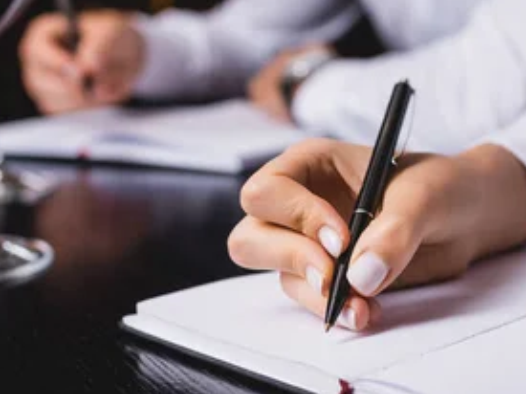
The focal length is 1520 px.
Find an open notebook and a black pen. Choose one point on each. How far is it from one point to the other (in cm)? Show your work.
Open notebook: pixel (150, 138), depth ≈ 111.2 cm
Black pen: pixel (370, 196), depth ≈ 71.0 cm
Difference across the image ≈ 15.6 cm
Depth difference = 111.2 − 71.0 = 40.2 cm
Total distance = √(difference across the image² + depth difference²) = √(15.6² + 40.2²) = 43.1 cm
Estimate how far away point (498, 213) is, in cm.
78.2
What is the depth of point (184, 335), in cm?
69.2
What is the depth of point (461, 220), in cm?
74.3
